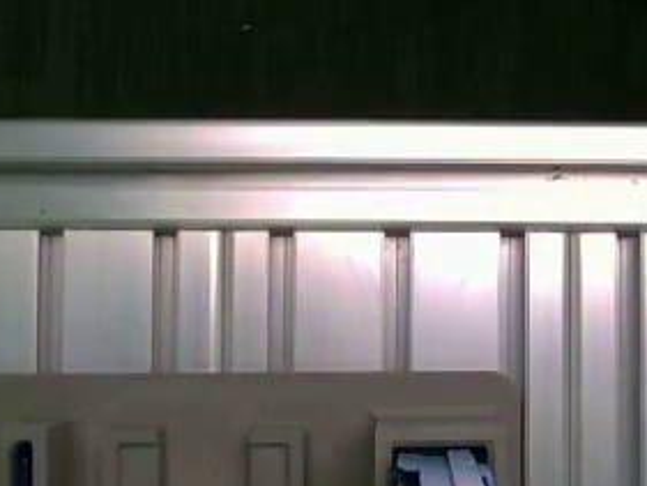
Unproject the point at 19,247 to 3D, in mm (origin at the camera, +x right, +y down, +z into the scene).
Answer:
(-103, 2, 320)

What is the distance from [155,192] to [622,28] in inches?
36.02

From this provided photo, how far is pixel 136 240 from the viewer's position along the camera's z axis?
0.318 metres

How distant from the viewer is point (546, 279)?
30.7 cm

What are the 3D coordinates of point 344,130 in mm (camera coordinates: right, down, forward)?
(8, -38, 315)

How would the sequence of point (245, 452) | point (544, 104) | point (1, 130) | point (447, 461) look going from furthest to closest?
point (544, 104), point (1, 130), point (245, 452), point (447, 461)

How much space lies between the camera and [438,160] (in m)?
0.311

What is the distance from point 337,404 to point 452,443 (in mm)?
44

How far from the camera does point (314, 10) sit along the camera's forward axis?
1.129m

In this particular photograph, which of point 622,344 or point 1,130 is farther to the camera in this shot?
point 1,130

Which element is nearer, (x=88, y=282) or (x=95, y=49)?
(x=88, y=282)

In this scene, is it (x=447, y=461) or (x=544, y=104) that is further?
(x=544, y=104)

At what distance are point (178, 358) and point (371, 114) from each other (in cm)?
83.1

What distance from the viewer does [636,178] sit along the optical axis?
1.007 ft

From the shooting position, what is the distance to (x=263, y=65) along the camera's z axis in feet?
3.702

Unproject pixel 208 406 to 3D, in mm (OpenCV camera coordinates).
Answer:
(-37, 54, 302)

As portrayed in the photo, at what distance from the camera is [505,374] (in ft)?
1.002

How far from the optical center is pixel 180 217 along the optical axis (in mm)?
317

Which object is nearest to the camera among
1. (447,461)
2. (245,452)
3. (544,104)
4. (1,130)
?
(447,461)

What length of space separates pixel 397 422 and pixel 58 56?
3.204ft

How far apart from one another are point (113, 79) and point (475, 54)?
44.0 centimetres

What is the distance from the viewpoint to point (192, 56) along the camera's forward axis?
44.82 inches

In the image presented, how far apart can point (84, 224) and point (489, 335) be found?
143mm
